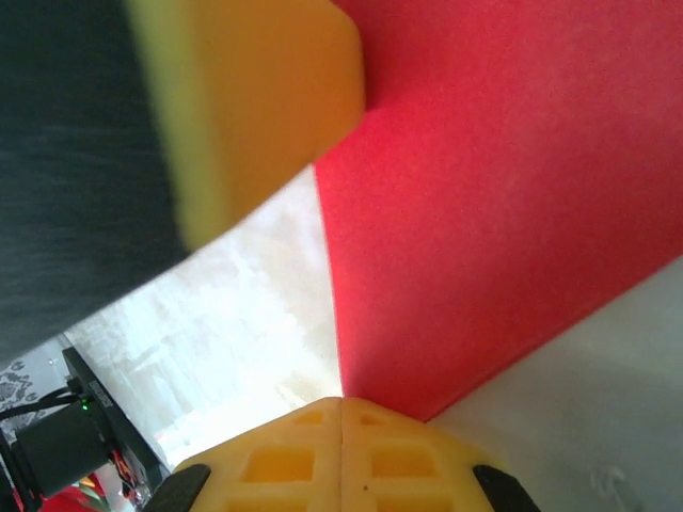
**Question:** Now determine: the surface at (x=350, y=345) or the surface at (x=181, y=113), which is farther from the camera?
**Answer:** The surface at (x=350, y=345)

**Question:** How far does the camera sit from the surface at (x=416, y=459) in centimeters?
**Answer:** About 7.0 centimetres

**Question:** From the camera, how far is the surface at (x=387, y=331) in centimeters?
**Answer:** About 8.4 centimetres

